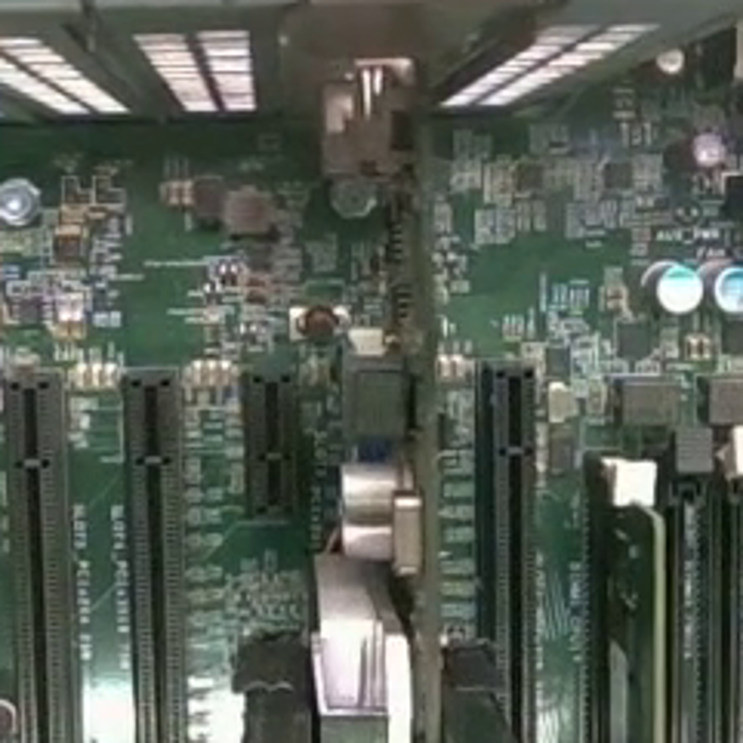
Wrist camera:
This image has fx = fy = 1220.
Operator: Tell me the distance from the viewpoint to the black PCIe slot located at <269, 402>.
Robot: around 209 millimetres
